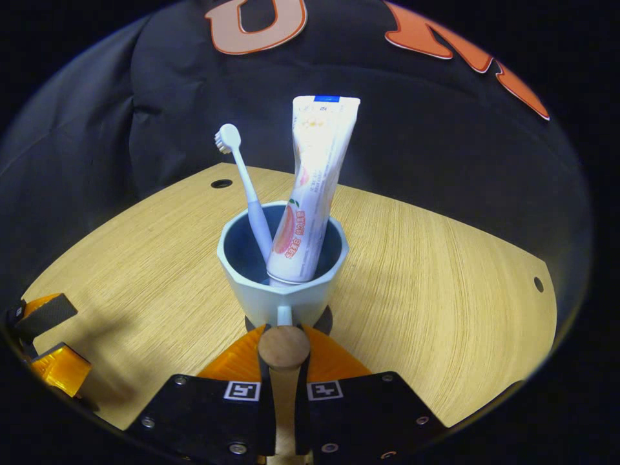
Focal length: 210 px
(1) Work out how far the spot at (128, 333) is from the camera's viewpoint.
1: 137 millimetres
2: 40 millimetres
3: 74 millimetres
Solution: 1
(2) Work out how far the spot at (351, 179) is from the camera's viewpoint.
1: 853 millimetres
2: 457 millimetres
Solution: 2
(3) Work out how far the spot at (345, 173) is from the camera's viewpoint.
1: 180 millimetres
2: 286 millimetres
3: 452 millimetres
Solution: 3
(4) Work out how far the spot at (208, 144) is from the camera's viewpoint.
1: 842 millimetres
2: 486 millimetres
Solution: 2
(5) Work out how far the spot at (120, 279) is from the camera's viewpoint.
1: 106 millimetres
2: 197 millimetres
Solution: 2
